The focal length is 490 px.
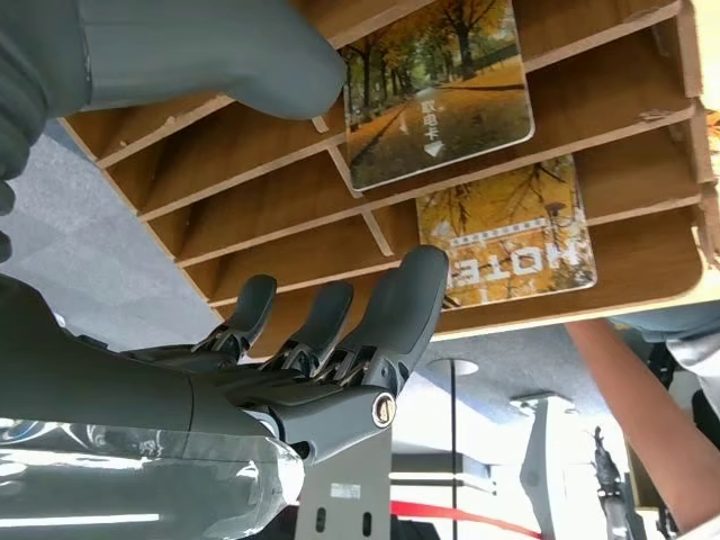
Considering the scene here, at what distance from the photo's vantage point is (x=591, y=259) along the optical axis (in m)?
0.161

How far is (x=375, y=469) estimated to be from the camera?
132.5 cm

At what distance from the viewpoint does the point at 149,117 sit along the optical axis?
0.197 meters

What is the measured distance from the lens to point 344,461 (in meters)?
1.324

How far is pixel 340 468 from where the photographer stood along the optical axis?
4.332 feet
